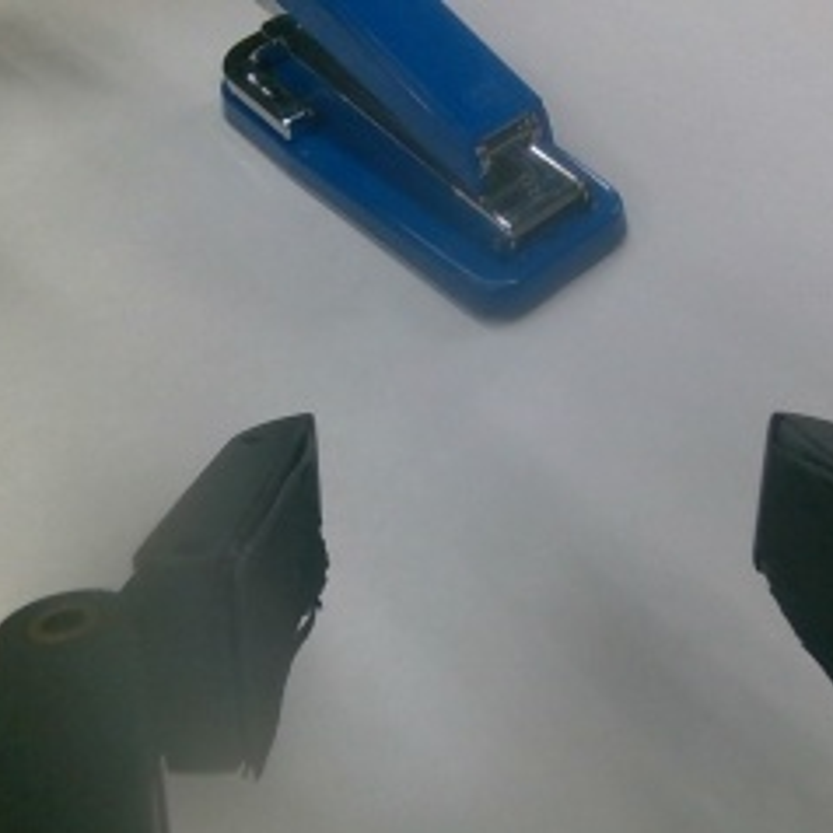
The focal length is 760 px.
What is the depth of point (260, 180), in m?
0.218
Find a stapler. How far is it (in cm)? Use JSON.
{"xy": [372, 96], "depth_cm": 19.5}
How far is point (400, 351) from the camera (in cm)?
18.0
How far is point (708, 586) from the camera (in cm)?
14.4
